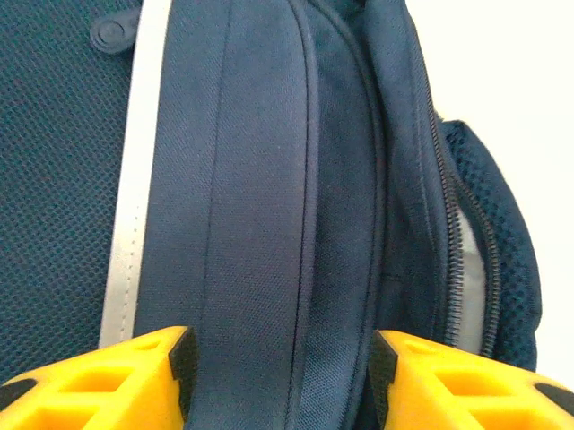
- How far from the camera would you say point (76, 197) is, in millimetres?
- around 111 mm
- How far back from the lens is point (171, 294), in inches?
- around 4.4 in
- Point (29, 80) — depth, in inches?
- around 4.4 in
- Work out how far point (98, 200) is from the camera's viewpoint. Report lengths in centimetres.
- around 11.2 cm
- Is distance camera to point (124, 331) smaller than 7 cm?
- no
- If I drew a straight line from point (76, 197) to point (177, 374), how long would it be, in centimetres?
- around 6.6 cm
